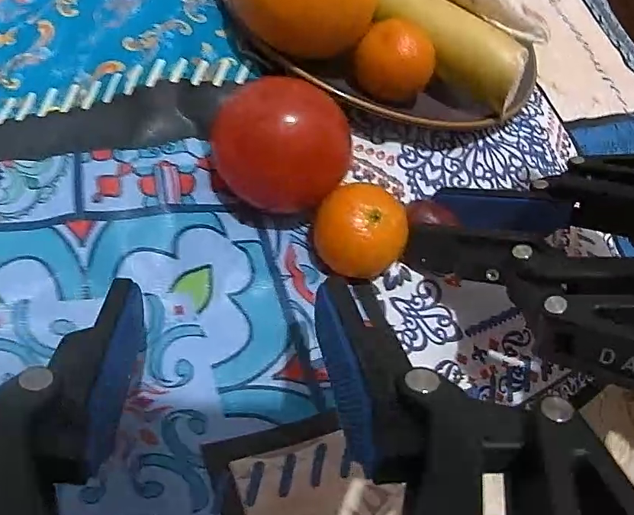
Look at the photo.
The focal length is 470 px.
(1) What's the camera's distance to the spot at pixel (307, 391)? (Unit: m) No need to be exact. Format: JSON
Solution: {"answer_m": 0.15}
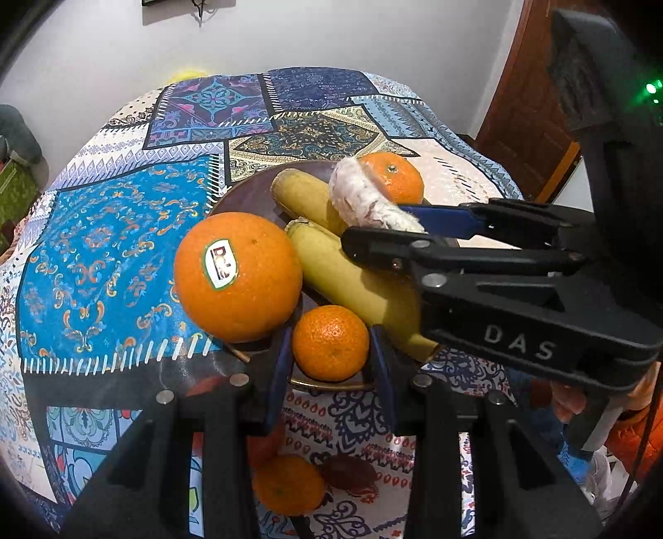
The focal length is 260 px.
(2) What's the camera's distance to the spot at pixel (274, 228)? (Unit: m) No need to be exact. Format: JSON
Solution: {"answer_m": 0.13}
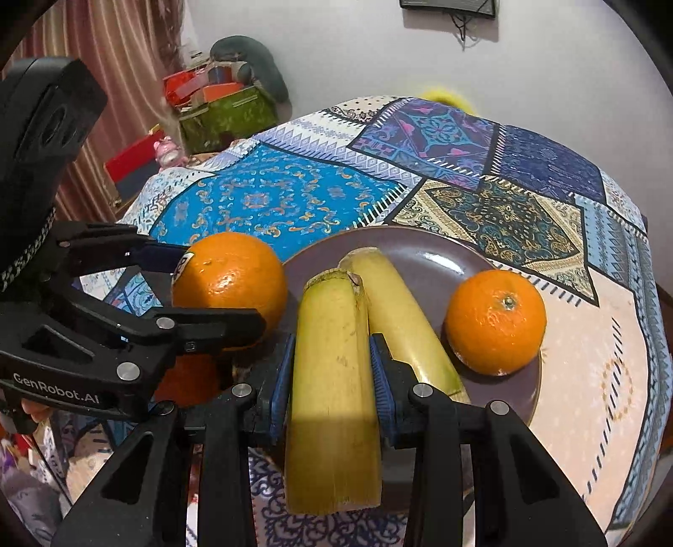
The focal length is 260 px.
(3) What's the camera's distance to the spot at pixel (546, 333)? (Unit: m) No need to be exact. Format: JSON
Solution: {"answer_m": 0.14}
